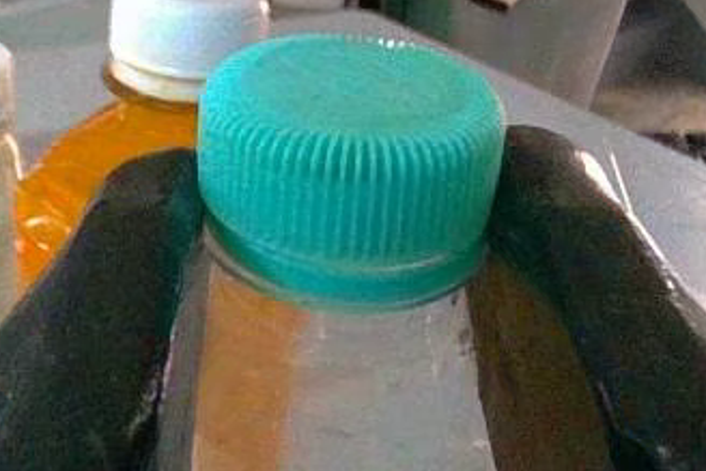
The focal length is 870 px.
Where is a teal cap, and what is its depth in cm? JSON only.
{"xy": [349, 151], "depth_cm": 7.6}
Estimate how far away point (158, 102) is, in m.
0.16
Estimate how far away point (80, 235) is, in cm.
7.8
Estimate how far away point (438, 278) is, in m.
0.08
